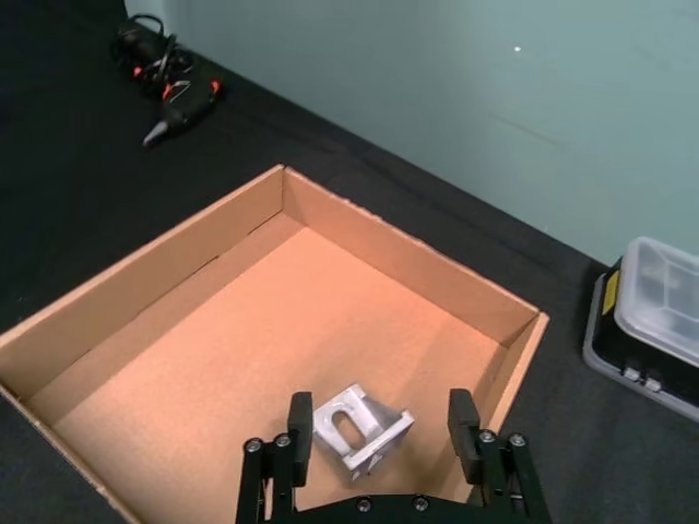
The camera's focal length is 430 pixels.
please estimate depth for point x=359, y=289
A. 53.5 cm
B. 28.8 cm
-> B
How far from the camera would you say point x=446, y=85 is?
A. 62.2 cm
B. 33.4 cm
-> A
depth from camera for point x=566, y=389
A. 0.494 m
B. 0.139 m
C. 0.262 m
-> C
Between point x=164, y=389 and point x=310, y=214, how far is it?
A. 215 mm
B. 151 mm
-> B
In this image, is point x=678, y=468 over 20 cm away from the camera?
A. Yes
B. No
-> A
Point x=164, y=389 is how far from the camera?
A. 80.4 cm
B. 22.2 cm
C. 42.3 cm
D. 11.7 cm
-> B
